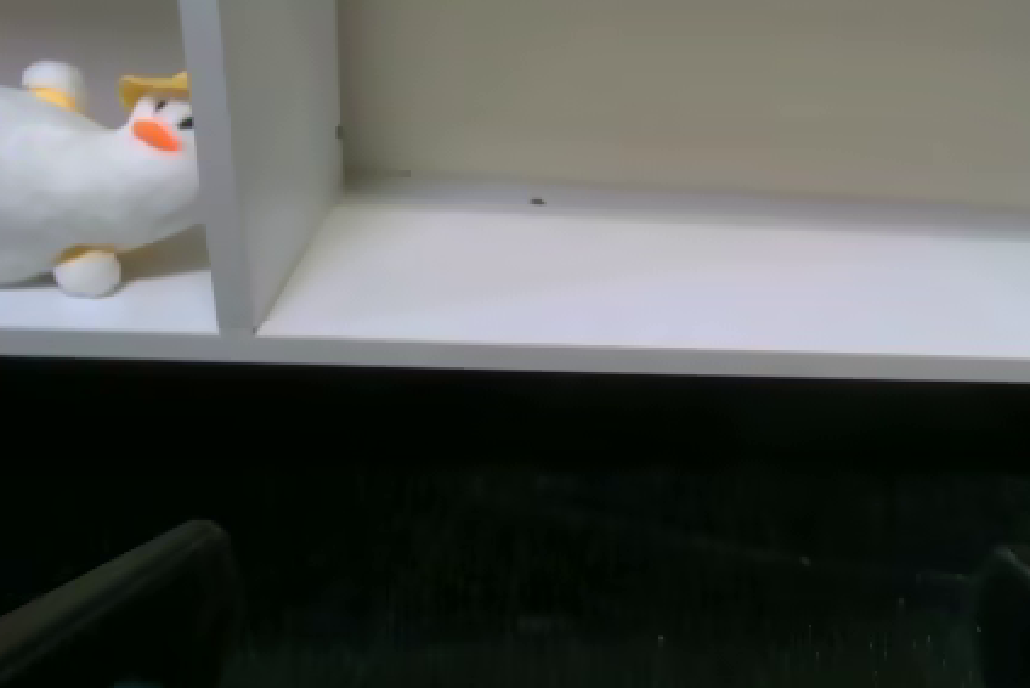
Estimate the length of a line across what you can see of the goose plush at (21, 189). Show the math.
Actual size ≈ 8.7 cm
Edges: (13, 282), (33, 66)
Size in pixels = √((33 − 13)² + (282 − 66)²) = 217 px
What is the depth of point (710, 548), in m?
0.35
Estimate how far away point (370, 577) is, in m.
0.32
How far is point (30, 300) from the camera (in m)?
0.30
